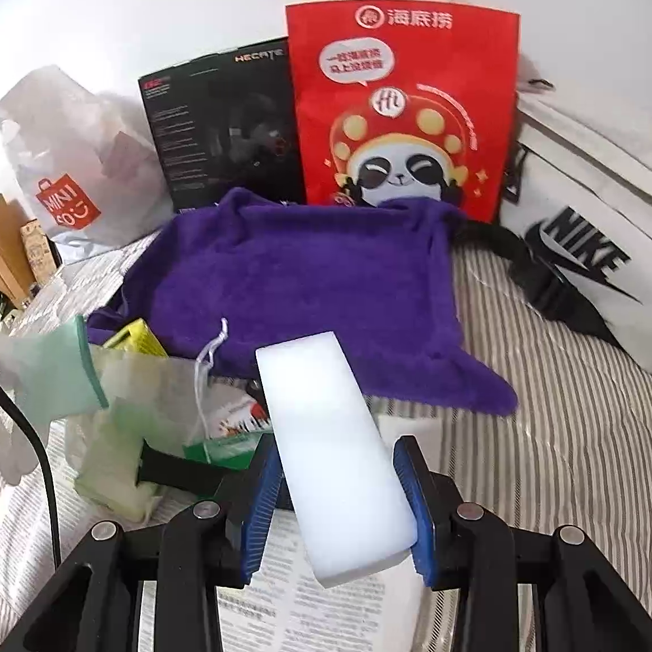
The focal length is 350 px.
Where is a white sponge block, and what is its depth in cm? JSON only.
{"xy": [358, 524], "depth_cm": 8.0}
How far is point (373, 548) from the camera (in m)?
0.077
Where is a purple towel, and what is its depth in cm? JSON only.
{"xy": [285, 272], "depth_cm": 34.7}
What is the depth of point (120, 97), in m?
0.370
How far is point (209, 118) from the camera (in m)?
0.331
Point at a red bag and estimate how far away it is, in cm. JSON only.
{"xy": [405, 88], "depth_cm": 26.9}
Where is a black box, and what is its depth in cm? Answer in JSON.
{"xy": [222, 119], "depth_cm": 33.2}
